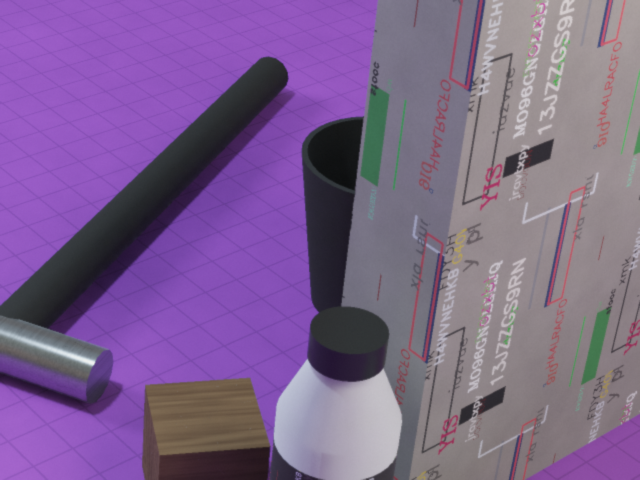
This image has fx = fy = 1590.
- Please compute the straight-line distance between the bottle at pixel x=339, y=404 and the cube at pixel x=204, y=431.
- 9.7 centimeters.
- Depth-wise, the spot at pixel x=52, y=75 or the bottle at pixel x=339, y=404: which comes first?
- The bottle at pixel x=339, y=404.
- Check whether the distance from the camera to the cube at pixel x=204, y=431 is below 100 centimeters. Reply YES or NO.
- YES.
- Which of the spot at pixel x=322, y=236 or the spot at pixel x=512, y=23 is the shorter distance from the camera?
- The spot at pixel x=512, y=23.
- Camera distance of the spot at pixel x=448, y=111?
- 57.7 centimeters.
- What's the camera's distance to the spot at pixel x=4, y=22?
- 108.2 centimeters.
